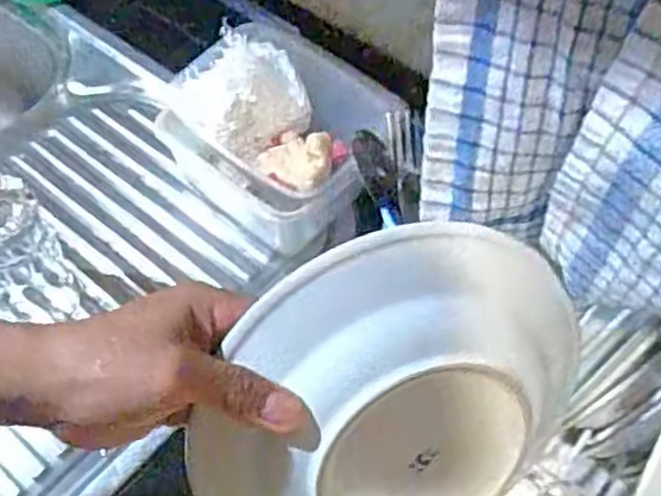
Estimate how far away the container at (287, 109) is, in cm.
66.1
